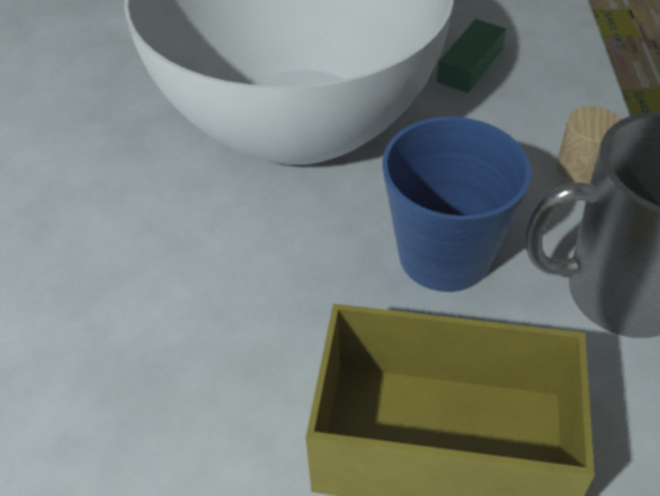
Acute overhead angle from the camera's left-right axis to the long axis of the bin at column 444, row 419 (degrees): 10
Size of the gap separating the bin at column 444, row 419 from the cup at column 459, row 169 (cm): 5.4
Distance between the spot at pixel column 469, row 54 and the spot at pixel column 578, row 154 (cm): 14.4
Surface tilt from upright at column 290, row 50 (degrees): 43
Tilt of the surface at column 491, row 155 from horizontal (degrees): 81
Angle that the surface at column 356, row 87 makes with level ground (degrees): 87
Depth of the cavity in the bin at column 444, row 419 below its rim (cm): 5.9
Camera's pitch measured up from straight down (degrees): 40
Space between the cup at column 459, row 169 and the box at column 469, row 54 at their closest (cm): 14.1
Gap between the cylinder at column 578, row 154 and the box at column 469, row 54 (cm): 9.8
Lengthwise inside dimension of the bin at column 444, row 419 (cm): 12.8
